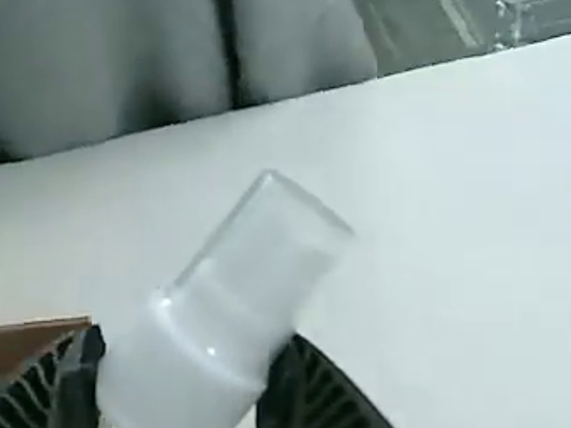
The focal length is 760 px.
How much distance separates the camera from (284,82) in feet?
1.870

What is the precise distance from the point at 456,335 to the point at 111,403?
345mm

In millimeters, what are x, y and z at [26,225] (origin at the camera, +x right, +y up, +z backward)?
(-178, -7, -513)

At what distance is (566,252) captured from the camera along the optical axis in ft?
1.558

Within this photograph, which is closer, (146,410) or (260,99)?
(146,410)

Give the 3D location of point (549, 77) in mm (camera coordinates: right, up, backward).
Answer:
(181, 93, -563)

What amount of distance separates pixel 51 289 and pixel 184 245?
0.091m

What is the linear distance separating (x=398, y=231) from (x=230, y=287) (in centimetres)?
37.3

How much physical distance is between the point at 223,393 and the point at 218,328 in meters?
0.011

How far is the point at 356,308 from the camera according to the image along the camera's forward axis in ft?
1.503

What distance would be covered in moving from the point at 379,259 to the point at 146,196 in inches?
6.43

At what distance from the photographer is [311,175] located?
1.717 feet

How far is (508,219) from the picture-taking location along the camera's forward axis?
491mm

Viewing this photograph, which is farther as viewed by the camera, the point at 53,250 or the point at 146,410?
the point at 53,250

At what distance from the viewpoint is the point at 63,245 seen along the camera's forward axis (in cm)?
50.1

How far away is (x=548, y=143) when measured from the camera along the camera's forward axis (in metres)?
0.527

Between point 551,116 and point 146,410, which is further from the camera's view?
point 551,116

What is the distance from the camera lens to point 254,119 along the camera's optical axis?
1.830 feet

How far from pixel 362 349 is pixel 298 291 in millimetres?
323

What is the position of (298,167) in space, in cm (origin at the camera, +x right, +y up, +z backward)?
(0.8, 3.2, -52.8)

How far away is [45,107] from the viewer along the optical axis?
0.513 metres
